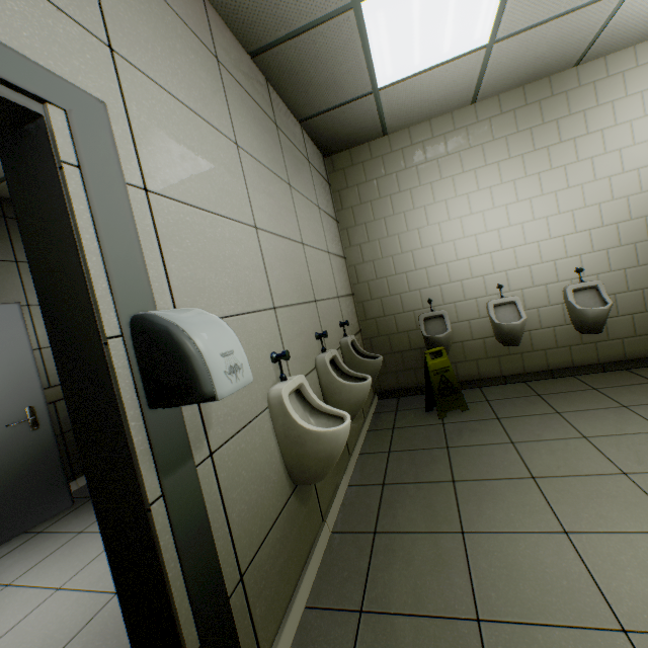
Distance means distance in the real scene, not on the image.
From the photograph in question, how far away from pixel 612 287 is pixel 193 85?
4351 mm

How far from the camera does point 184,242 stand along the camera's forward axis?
1286 mm

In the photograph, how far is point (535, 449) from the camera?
247 centimetres

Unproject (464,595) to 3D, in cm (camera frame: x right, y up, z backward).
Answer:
(63, -122, -146)

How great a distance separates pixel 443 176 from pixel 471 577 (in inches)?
152

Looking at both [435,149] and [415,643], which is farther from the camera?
[435,149]

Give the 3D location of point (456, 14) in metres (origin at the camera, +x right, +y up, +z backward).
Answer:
(0.97, 2.28, -2.39)

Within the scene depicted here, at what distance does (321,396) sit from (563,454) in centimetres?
179

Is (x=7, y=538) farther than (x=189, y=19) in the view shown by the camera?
Yes

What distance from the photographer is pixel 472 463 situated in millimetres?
2463

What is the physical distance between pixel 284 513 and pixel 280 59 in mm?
3056

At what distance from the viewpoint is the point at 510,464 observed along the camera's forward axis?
7.70ft

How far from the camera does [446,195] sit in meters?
3.92

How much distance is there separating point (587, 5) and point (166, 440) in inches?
166

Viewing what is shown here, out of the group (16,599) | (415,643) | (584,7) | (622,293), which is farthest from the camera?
(622,293)

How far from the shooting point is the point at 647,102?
10.8 feet

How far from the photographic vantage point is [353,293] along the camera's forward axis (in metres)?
4.36

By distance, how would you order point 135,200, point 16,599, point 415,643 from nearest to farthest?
point 135,200 < point 415,643 < point 16,599

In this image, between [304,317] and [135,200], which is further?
[304,317]

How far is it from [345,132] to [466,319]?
2.63 metres

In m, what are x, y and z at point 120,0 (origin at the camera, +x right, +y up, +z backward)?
(-0.76, 1.21, -1.21)

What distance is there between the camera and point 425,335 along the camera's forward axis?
390 centimetres

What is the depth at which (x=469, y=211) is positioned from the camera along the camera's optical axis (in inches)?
152
